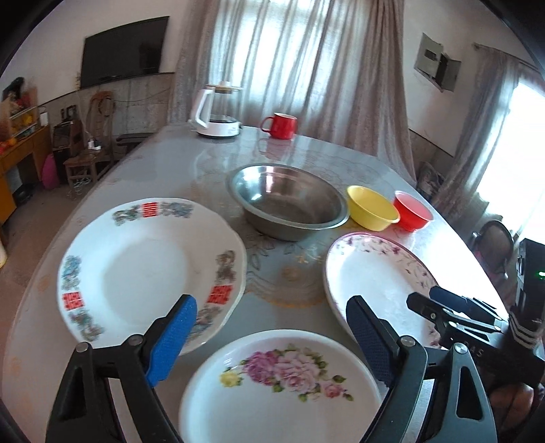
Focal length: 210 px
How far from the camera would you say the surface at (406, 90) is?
1.521 meters, roughly.

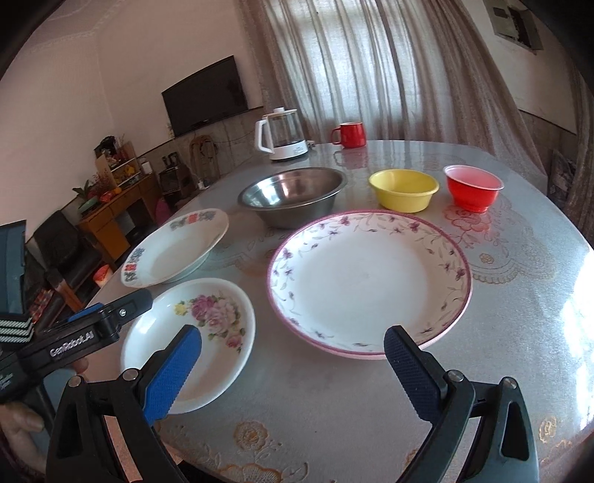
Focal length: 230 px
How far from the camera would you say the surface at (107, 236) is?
1.943 meters, roughly.

